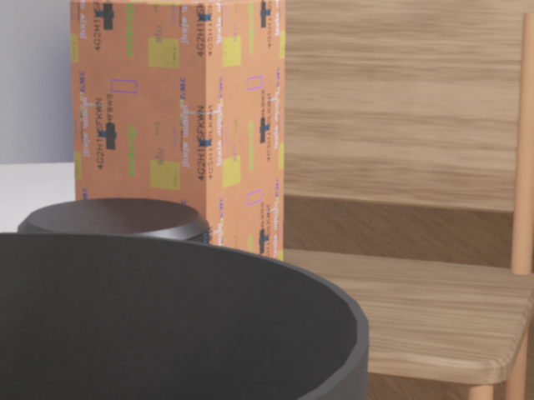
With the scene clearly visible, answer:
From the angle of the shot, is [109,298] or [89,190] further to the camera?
[89,190]

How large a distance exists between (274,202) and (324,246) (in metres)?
3.13

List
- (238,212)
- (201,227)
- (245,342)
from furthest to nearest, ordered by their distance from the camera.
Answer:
1. (238,212)
2. (201,227)
3. (245,342)

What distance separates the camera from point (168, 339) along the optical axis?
1.301ft

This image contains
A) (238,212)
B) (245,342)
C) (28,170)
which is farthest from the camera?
(28,170)

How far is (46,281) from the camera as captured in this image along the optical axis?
0.40 meters

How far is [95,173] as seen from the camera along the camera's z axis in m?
0.51

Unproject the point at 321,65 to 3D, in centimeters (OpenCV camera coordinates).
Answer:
(7.8, -19.3, 166.6)

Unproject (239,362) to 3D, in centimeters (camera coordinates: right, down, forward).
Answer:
(-0.9, 5.3, 38.1)

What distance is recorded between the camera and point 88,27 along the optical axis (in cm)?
49.3

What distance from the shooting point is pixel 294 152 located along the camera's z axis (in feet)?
5.59

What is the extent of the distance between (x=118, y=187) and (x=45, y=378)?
0.12 meters

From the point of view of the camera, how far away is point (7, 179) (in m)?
1.10

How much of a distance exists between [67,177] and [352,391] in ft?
2.86

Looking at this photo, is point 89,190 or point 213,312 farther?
point 89,190

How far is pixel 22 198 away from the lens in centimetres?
101.7

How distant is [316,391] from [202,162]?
0.763 feet

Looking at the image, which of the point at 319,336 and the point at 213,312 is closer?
the point at 319,336

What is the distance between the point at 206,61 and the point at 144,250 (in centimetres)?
10.5

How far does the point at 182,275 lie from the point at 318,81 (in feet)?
4.27

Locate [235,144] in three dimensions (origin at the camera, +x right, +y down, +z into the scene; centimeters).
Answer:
(-1.3, -2.4, 49.7)

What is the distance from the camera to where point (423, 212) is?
4.15 meters

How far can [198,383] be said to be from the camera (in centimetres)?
39.3
